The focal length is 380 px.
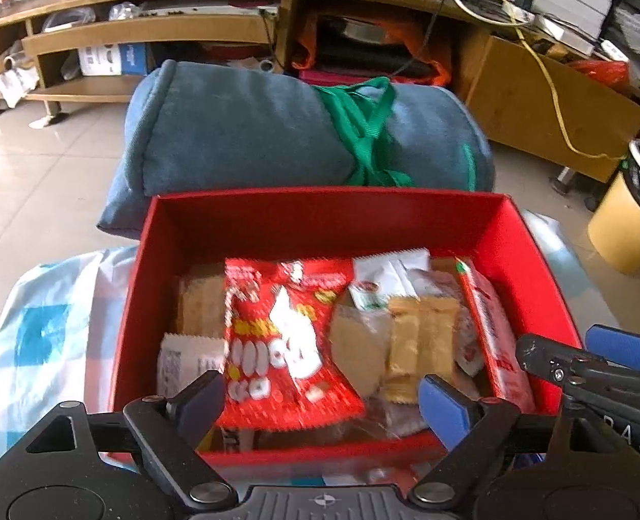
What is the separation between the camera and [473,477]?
0.061 meters

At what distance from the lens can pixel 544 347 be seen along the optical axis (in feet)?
0.471

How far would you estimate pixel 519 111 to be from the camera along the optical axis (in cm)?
68.7

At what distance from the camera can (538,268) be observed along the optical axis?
246mm

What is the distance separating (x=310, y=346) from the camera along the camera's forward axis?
0.184 metres

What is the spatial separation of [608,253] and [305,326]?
36.63 inches

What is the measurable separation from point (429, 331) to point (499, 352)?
0.051m

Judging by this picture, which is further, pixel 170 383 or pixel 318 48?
pixel 318 48

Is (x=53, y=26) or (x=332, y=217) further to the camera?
(x=53, y=26)

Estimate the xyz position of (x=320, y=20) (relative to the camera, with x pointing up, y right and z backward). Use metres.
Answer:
(0.525, -0.002, -0.715)

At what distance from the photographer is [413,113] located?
37.4 centimetres

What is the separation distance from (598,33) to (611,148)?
0.437 metres

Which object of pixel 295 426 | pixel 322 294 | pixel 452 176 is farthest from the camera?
pixel 452 176

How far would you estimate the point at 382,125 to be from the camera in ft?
1.152

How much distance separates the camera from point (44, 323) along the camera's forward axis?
0.828 ft

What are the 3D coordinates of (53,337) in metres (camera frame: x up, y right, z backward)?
(-0.057, -0.213, -0.246)

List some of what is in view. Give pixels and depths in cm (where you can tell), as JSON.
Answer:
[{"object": "gold foil biscuit pack", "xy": [420, 340], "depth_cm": 23.8}, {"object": "clear-wrapped pale round cake", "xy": [358, 350]}, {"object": "red box", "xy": [325, 213], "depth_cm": 28.2}, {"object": "crinkly red bag", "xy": [285, 346], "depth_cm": 19.4}, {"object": "white sachet", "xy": [391, 266], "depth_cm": 29.4}, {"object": "soft rolled teal blanket", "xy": [244, 132], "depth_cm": 29.0}]

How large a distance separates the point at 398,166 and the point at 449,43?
26.11 inches
